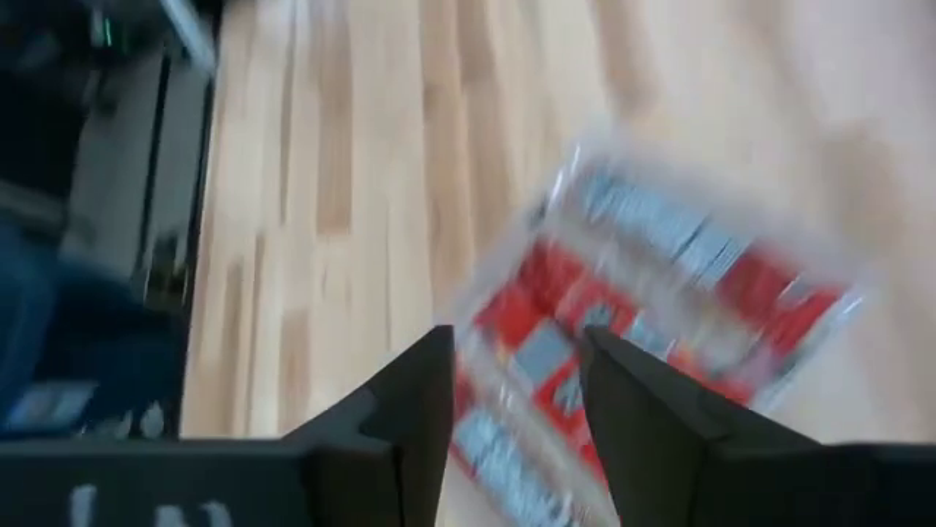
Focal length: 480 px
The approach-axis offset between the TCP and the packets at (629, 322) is 14.8 centimeters.
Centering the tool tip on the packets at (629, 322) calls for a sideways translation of 7.9 centimeters to the right.
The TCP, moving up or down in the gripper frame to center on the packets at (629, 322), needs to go 7.0 centimeters down.
